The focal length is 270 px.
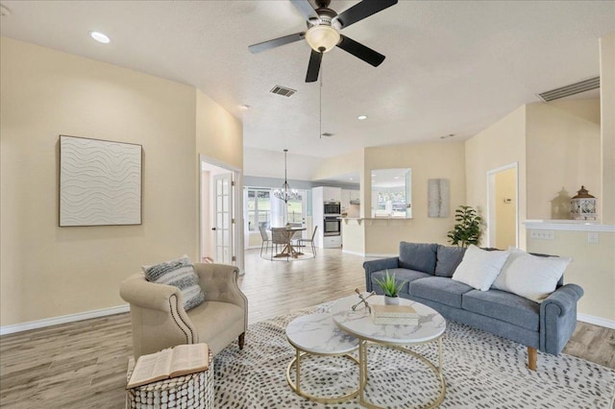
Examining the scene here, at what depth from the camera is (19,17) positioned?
2.44m

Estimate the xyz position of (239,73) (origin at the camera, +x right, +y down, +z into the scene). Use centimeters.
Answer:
(-84, -164, 335)

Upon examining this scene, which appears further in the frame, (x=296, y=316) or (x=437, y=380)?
(x=296, y=316)

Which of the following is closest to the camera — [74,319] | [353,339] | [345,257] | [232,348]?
[353,339]

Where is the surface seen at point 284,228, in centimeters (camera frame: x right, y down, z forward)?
(-61, 66, 728)

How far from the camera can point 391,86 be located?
12.3ft

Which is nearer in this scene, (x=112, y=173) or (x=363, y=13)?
(x=363, y=13)

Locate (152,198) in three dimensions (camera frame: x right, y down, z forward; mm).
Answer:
(-2027, -82, 3508)

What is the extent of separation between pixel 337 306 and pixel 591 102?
5003 mm

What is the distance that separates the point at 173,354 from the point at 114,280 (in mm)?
2315

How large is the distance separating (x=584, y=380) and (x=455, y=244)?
4582 millimetres

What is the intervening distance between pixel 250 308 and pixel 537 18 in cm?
425

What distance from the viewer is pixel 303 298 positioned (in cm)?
391

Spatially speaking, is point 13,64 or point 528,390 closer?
point 528,390

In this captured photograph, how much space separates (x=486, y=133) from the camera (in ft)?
18.5

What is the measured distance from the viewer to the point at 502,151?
5.04 metres

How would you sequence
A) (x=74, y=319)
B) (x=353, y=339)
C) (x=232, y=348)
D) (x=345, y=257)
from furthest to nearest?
1. (x=345, y=257)
2. (x=74, y=319)
3. (x=232, y=348)
4. (x=353, y=339)

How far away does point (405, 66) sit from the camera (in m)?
3.20

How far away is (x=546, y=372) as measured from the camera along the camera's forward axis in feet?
6.80

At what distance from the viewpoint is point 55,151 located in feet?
9.84

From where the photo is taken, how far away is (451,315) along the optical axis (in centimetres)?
272

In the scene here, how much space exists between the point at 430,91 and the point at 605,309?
330cm

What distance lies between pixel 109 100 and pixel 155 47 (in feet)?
3.21
